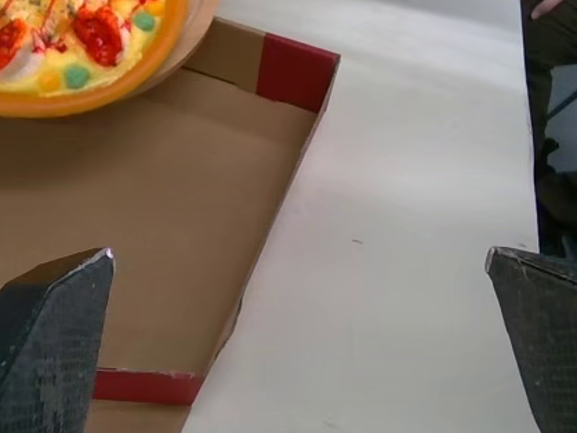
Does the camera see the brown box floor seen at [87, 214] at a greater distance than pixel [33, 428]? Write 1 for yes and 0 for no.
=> 1
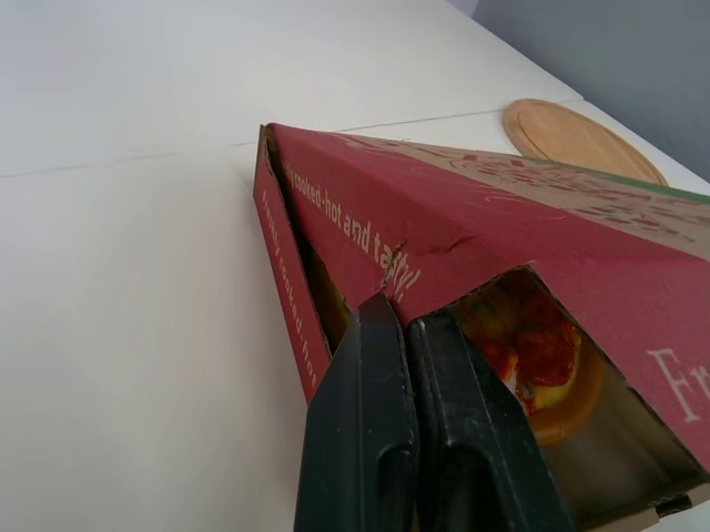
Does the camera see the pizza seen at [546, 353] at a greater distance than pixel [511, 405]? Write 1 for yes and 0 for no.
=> 1
